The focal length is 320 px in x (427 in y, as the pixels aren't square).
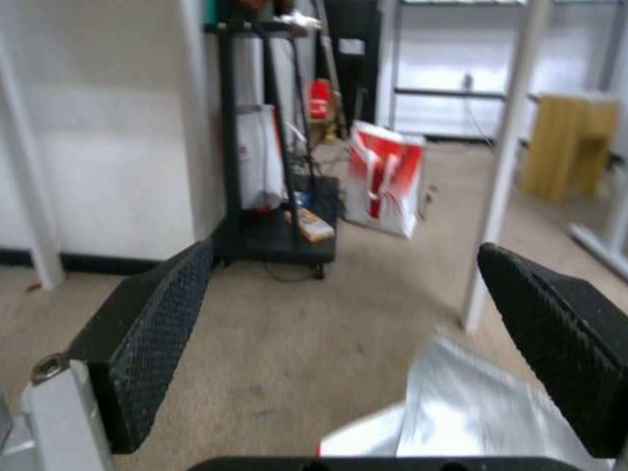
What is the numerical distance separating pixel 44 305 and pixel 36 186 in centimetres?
24.5

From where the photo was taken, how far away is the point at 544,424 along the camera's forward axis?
11.63 inches

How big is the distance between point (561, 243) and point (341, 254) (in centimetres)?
90.4

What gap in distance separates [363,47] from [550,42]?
4.746ft

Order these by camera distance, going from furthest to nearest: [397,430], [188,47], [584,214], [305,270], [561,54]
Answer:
[561,54] > [584,214] > [305,270] > [188,47] > [397,430]

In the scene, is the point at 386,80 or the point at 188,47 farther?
the point at 386,80

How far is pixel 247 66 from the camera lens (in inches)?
43.20

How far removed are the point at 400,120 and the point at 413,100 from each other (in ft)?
0.495

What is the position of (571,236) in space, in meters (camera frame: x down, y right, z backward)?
(0.004, 1.072, -1.330)

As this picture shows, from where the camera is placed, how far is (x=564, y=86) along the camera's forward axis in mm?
2549

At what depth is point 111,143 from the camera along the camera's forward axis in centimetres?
87.3

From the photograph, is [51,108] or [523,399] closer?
[523,399]

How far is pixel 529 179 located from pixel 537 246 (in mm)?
657

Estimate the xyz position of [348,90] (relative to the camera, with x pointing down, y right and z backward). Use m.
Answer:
(-0.886, 0.280, -2.633)

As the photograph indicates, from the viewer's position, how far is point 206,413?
63.2 cm

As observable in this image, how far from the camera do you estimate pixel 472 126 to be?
8.784 ft

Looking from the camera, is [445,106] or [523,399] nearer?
[523,399]

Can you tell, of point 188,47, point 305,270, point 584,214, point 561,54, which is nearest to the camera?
point 188,47

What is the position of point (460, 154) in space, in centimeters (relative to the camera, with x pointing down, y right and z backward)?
(-45.5, 109.4, -240.6)

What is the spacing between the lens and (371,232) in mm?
1295

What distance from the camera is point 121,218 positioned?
3.094 ft

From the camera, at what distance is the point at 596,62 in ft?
8.130

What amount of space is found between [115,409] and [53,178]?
111.6cm
